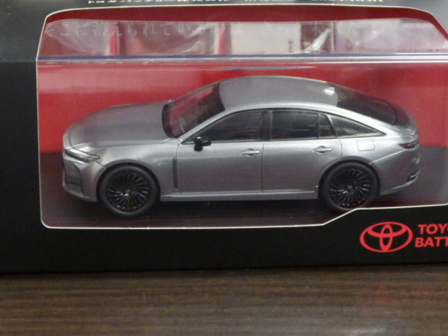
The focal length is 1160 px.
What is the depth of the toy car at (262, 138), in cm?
37.9
